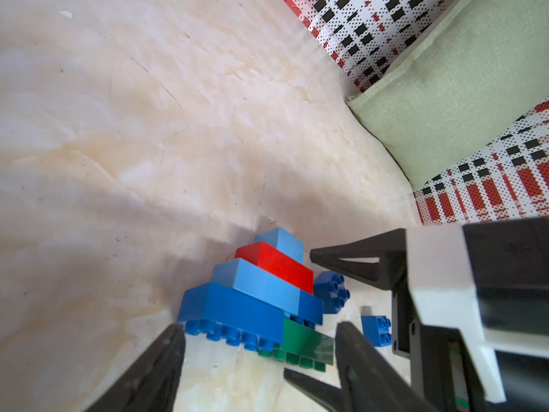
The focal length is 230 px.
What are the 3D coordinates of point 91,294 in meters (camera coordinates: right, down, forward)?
(-0.096, 0.043, 0.115)

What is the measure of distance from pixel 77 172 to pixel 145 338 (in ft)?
0.32

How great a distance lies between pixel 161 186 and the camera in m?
0.16

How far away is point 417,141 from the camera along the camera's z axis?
55.4cm

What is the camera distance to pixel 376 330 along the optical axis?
0.937 feet

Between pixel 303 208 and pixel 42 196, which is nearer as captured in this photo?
pixel 42 196

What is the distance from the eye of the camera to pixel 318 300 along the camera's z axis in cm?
20.0

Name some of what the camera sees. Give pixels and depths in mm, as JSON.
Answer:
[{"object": "loose blue square brick", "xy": [330, 290], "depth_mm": 231}]

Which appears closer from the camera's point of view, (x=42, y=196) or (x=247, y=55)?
(x=42, y=196)

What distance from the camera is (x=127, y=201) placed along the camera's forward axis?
0.14 meters

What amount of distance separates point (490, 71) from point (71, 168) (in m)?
0.64

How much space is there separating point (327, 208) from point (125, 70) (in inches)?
10.11

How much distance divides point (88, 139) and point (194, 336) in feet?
0.43

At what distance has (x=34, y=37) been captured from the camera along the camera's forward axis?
0.13 m

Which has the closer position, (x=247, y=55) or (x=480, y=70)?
(x=247, y=55)

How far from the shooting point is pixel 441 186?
28.63 inches

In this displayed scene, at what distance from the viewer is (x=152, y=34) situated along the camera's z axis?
0.19 m

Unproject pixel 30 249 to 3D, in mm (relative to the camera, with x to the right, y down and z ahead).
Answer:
(-117, 19, 102)
